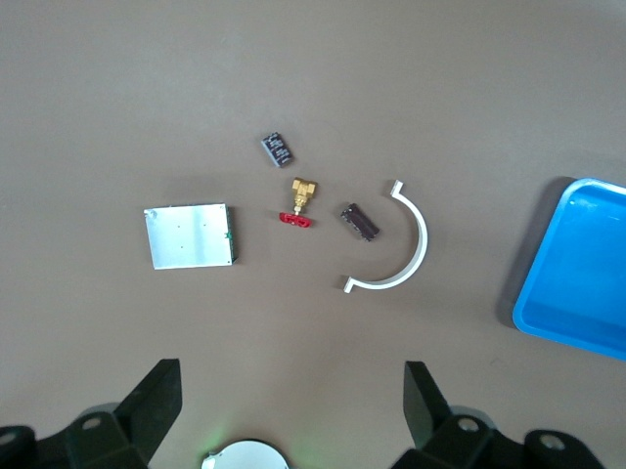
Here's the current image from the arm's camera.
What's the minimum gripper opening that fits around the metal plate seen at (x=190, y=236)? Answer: 5.2 inches
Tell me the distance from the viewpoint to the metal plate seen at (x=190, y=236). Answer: 23.5 inches
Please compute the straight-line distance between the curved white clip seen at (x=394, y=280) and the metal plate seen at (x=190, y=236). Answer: 13.2 inches
